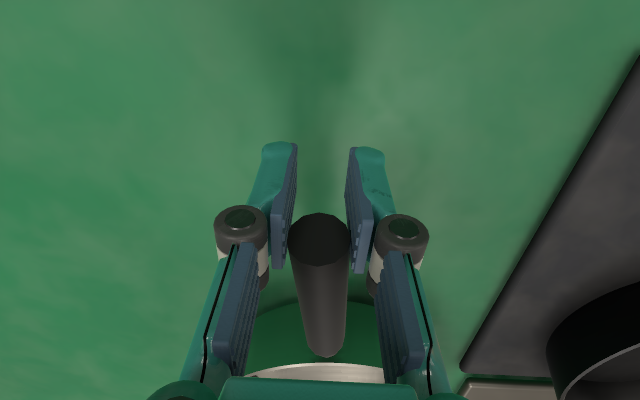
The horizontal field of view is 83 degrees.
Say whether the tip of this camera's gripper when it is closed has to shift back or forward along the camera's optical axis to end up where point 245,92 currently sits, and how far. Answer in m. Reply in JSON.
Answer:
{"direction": "forward", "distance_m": 0.043}

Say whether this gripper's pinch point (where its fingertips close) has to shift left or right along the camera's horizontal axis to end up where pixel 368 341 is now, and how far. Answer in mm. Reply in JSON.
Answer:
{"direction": "right", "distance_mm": 32}

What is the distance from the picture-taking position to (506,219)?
227 millimetres

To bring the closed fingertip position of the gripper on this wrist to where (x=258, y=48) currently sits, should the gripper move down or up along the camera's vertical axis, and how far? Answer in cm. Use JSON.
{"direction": "up", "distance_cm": 6.6}

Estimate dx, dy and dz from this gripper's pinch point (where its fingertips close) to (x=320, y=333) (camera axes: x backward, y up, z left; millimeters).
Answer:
(-29, -64, 0)

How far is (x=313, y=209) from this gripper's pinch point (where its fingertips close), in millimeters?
89

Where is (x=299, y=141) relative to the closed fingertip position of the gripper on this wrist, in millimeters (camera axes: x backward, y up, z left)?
(-59, 29, 12)

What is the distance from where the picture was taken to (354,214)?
12.0 centimetres

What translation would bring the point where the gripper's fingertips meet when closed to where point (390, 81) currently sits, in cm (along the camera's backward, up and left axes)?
(-3.9, 5.4, -3.3)

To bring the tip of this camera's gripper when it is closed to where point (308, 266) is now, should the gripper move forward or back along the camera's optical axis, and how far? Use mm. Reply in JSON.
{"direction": "back", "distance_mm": 18}

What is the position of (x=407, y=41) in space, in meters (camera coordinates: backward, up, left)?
(-0.164, 0.071, -0.039)

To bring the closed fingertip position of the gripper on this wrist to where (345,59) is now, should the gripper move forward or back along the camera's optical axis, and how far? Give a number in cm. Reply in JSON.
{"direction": "forward", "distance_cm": 3.3}

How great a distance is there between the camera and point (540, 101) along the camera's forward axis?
18.0cm

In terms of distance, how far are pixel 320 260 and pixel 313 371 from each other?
0.26 meters

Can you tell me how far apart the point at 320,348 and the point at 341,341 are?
0.01 m

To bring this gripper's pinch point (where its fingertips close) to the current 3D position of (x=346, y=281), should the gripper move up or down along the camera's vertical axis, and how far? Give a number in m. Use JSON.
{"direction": "down", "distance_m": 0.034}

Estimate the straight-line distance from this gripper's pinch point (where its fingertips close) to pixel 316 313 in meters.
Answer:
0.05

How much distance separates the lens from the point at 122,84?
0.18 m

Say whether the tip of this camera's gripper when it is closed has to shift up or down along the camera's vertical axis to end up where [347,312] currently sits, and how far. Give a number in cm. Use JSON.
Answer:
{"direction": "down", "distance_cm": 8.3}

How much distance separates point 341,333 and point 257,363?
0.297 feet
